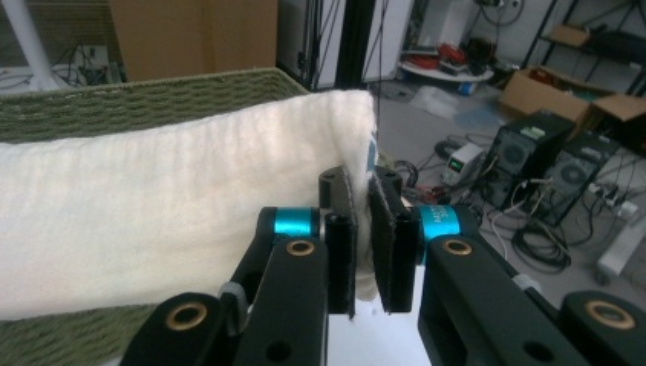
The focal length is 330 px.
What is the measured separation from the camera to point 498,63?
2815 millimetres

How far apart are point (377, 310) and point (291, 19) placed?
2.113 metres

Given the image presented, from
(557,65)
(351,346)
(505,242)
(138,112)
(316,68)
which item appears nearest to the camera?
(351,346)

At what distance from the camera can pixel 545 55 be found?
2.676 metres

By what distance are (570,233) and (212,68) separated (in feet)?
6.225

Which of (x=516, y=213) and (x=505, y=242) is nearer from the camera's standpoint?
(x=505, y=242)

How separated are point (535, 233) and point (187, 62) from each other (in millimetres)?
1826

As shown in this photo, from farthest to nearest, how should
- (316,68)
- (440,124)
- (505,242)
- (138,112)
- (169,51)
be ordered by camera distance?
(440,124) > (169,51) > (505,242) > (316,68) > (138,112)

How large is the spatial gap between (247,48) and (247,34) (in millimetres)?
71

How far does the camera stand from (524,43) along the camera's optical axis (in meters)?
2.753

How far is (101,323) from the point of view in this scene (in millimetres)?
245

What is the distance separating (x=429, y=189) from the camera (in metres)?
1.581

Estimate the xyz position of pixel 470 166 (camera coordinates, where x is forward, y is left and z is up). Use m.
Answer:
(1.563, -0.696, 0.079)

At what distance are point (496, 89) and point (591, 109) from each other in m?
0.942

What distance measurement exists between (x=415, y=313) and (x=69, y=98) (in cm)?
43.1

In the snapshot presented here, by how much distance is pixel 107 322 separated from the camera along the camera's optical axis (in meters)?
0.248

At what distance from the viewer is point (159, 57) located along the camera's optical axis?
163.3 centimetres

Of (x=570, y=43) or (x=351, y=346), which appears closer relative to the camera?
(x=351, y=346)

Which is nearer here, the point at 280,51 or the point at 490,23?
the point at 280,51

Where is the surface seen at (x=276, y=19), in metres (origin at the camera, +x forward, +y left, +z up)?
(1.739, 0.245, 0.860)

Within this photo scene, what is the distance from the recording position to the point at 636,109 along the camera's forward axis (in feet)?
6.119

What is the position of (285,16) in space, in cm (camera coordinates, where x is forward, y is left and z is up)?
(213.8, 24.1, 107.7)

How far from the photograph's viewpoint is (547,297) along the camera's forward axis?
1.181m
